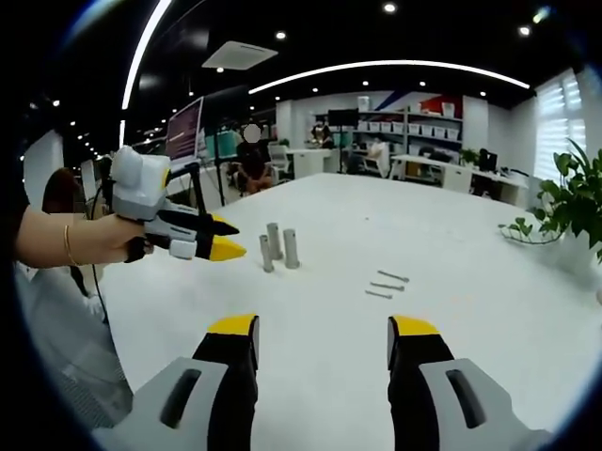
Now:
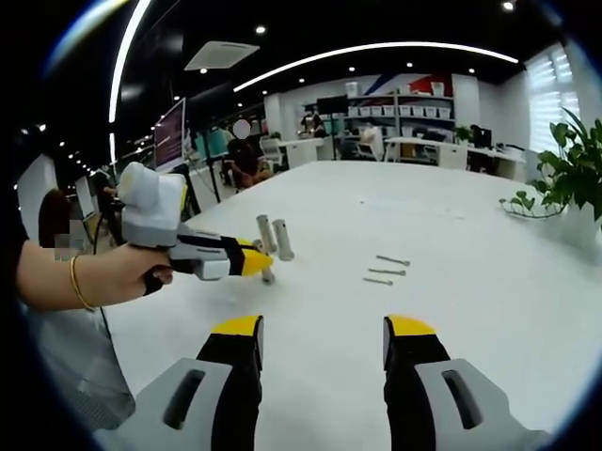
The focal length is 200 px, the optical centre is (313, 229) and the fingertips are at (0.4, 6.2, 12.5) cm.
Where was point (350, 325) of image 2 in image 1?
[350, 334]
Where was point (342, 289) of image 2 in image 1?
[344, 300]
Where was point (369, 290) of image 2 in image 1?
[369, 302]
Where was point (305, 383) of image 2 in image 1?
[303, 388]
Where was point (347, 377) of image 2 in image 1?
[346, 383]
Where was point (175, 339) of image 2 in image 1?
[171, 336]
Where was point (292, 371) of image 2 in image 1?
[290, 375]
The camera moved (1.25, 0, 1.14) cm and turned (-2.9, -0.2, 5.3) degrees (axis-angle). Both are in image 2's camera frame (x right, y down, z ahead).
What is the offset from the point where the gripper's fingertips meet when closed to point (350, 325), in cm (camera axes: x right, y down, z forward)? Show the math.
In image 1: (350, 334)
Lens distortion: too large to triangulate
Estimated depth ≈ 19.6 cm
Right of the camera ≈ 4.0 cm
Down from the camera ≈ 10.5 cm
From the fingertips = (right, down, depth) - fingertips = (4.0, 10.5, 19.6) - (0.4, 6.2, 12.5) = (3.6, 4.3, 7.1) cm
Would closing now pinch that exact spot? no
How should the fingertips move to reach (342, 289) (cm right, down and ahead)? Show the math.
In image 1: (344, 300)
Lens distortion: small
Without the rotation = (344, 300) rotated by (2.9, 0.2, -5.3) degrees = (350, 286)
Disparity in x = 350 - 342 = 8 px, too small to triangulate
Estimated depth ≈ 24.6 cm
Right of the camera ≈ 3.8 cm
Down from the camera ≈ 7.8 cm
From the fingertips = (right, down, depth) - fingertips = (3.8, 7.8, 24.6) - (0.4, 6.2, 12.5) = (3.4, 1.6, 12.1) cm
Would closing now pinch that exact spot? no
